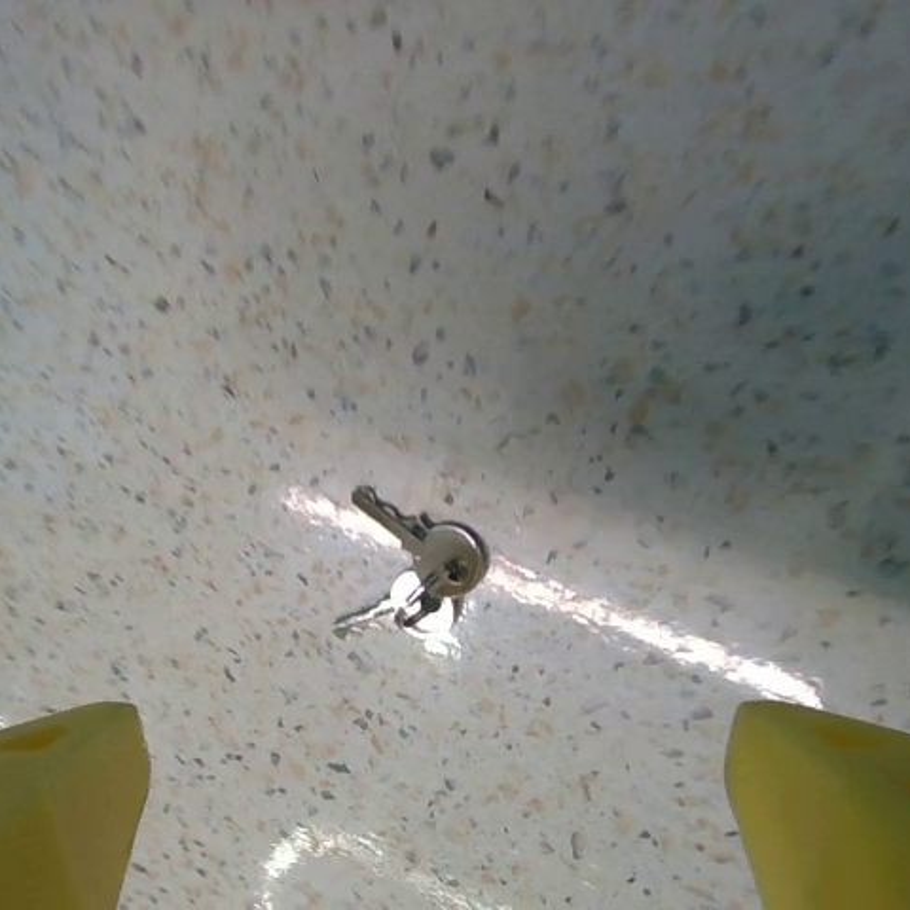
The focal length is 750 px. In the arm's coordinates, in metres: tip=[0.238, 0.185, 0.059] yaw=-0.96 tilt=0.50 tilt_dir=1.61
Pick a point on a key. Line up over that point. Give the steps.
Key: pixel (425, 564)
Spot straight below the gripper: (544, 600)
Error right in the picture ≈ -0.023 m
Error up in the picture ≈ 0.004 m
Picture right, in the arm's axes = (cos(yaw), sin(yaw)) = (cos(-0.96), sin(-0.96)) = (0.574, -0.819)
Picture up, in the arm's axes = (-sin(yaw), cos(yaw)) = (0.819, 0.574)
Move = error right × picture right + error up × picture up = -0.023 × (0.574, -0.819) + 0.004 × (0.819, 0.574) = (-0.010, 0.021) m
Target = tip + move = (0.238, 0.185) + (-0.010, 0.021) = (0.228, 0.206) m
Distance to move = √((-0.010)² + 0.021²) = 0.023 m
Lined up before moving (within 0.02 m)? 0.023 ≥ 0.02, so no
